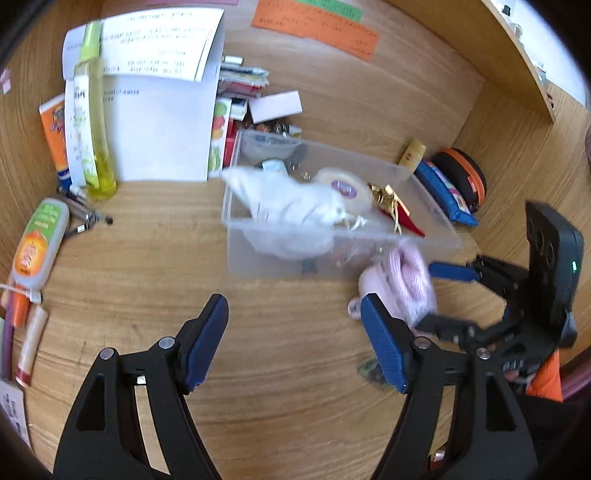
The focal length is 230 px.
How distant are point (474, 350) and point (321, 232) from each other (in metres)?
0.145

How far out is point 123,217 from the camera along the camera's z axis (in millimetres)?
204

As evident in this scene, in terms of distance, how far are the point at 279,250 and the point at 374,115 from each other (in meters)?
0.370

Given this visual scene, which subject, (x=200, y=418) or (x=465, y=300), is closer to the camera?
(x=200, y=418)

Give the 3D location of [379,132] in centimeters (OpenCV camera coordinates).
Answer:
(17.5, -22.4, 41.6)

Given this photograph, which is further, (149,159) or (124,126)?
(149,159)

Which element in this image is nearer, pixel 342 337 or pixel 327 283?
pixel 342 337

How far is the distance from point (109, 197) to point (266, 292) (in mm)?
234

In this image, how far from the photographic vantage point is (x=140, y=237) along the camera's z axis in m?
0.196

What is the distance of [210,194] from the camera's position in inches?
10.60

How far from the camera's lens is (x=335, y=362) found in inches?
6.80

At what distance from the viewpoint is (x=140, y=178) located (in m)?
0.250

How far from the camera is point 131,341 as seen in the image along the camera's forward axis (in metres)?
0.131

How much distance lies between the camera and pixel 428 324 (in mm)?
140

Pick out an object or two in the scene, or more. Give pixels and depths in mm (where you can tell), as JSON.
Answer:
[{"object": "orange-and-green tube", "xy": [37, 239]}, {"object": "bench", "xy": [155, 265], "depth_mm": 183}, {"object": "tall yellow bottle", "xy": [91, 121]}]

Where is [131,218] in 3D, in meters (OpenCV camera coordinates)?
(-0.184, -0.023, 0.207)

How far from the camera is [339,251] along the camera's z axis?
0.190 meters

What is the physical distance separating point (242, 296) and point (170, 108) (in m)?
0.219
